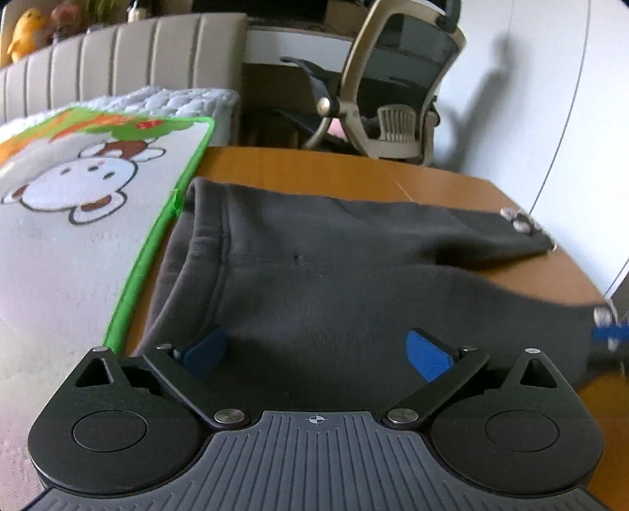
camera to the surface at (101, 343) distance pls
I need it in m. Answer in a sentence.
The surface at (101, 343) lies at roughly 0.129m from the camera.
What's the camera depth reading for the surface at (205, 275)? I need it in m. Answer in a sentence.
The range from the camera to the surface at (205, 275) is 0.168m.
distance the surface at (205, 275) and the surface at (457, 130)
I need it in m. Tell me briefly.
Straight-line distance, the surface at (205, 275) to the surface at (457, 130): 1.272m.
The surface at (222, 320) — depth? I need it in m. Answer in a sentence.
From the viewpoint of this photo, the surface at (222, 320) is 0.153m away.
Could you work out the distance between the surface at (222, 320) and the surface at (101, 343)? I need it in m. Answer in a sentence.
The direct distance between the surface at (222, 320) and the surface at (101, 343) works out to 0.076m.
